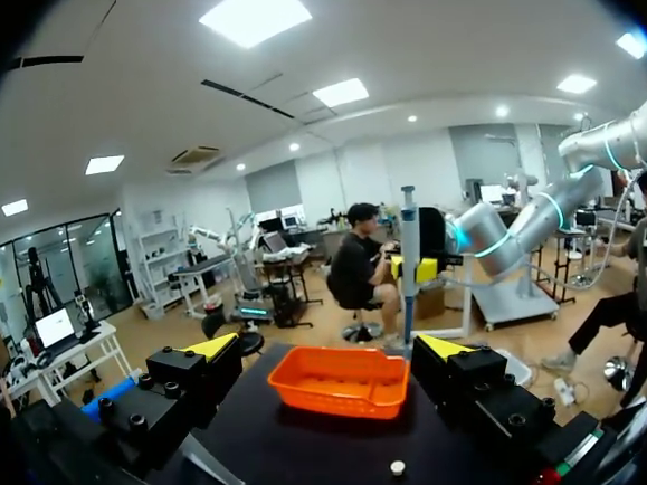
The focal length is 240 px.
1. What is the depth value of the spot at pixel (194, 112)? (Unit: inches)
84.6 in
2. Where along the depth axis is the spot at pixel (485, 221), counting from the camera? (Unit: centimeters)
41.2 cm
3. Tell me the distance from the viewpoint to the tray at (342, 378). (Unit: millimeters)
534 mm
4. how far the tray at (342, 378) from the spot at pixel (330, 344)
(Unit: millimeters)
1566 mm
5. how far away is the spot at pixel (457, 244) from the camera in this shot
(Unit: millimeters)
469 mm
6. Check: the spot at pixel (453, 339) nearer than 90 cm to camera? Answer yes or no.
no
